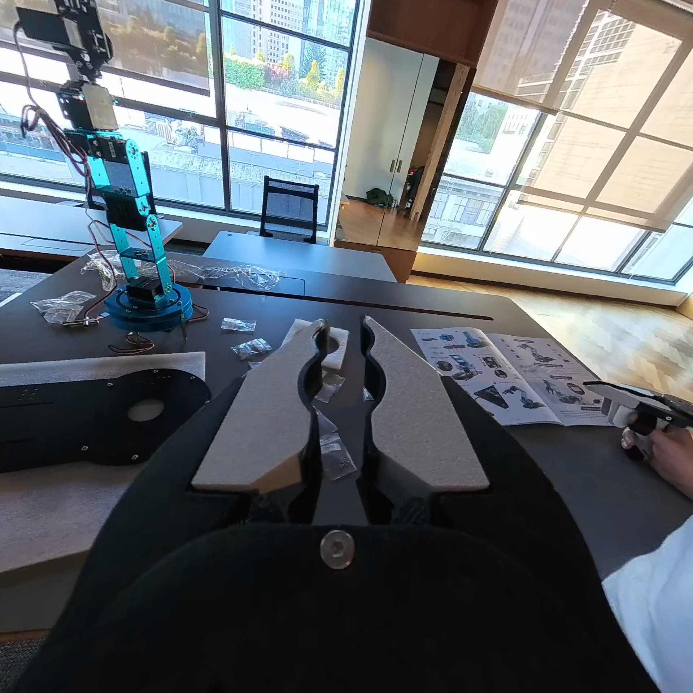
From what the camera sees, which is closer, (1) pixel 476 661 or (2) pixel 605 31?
(1) pixel 476 661

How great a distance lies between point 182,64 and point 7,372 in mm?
3582

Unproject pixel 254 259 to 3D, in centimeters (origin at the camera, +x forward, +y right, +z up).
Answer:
(180.8, -57.1, 54.0)

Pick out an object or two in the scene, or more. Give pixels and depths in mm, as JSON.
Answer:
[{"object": "black plate", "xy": [94, 412], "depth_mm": 371}, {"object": "booklet", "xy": [506, 371], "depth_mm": 606}, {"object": "dark table", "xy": [412, 305], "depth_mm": 803}, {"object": "blue robot arm kit", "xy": [138, 225], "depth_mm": 407}, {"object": "foam sheet", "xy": [94, 365], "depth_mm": 436}]

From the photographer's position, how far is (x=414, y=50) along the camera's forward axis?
2.295 m

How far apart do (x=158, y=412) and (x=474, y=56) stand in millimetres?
3480

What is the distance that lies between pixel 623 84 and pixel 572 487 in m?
4.772

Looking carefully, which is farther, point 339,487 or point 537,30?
point 537,30

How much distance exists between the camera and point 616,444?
1.681 feet

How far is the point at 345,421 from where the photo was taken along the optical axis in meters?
0.446

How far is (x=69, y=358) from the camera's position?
0.444 m

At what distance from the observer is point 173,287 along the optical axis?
516 millimetres

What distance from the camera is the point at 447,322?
765mm

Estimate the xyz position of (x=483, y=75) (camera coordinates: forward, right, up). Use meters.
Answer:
(2.832, 1.338, 2.642)

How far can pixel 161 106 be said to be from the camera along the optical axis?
2803 mm

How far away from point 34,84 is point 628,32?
559.1 cm

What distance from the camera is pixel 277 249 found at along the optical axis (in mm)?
2008

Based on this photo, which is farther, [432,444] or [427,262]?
[427,262]
